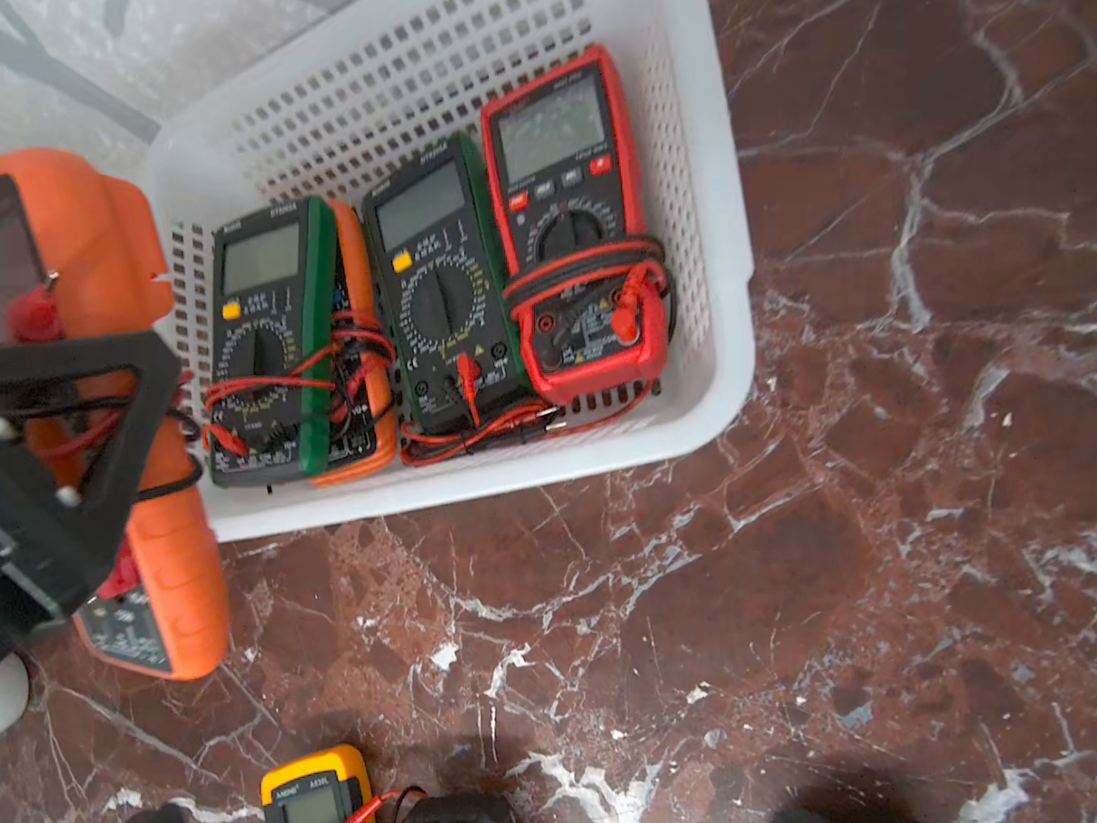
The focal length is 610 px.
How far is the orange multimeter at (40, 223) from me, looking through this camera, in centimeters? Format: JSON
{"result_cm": 18.3}
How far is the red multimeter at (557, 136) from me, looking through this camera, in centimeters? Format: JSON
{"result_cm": 33.5}
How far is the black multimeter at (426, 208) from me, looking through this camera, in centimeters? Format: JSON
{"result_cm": 39.6}
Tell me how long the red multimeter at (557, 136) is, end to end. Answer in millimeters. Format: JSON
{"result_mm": 172}
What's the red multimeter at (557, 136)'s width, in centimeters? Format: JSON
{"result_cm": 7.6}
